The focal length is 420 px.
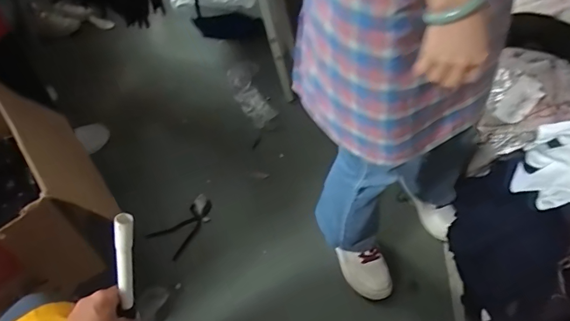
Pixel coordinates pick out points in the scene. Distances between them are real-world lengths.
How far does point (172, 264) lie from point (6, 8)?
68.0 centimetres

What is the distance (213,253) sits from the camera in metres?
1.004

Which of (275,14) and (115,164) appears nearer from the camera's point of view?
(115,164)

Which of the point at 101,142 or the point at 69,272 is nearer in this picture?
the point at 69,272

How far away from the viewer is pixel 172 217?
1077 mm

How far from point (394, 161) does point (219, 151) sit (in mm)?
673

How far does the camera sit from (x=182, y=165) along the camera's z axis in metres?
1.218

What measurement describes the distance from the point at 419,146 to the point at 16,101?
718 mm

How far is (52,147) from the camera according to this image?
809 mm

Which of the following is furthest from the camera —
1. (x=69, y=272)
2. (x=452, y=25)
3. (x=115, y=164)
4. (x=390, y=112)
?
(x=115, y=164)

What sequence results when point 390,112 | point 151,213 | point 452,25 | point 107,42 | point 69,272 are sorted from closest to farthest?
point 452,25
point 390,112
point 69,272
point 151,213
point 107,42

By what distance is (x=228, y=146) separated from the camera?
49.19 inches

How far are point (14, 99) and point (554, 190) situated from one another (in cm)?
98.3

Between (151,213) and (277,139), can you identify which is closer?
(151,213)

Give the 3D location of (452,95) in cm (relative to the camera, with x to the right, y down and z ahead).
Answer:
(26.9, -10.5, 66.8)

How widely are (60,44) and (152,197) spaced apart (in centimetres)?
75.0

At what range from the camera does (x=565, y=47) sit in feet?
3.015

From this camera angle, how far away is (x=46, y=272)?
0.665 meters

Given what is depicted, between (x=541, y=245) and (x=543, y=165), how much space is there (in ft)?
0.488

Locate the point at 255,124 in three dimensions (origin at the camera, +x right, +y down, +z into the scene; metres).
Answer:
(-0.092, -0.110, 1.280)

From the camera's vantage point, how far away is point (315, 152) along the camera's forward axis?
1.102 meters

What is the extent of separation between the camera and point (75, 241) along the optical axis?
66.8cm

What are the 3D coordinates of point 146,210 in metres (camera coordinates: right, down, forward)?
(-0.361, 0.132, 1.090)
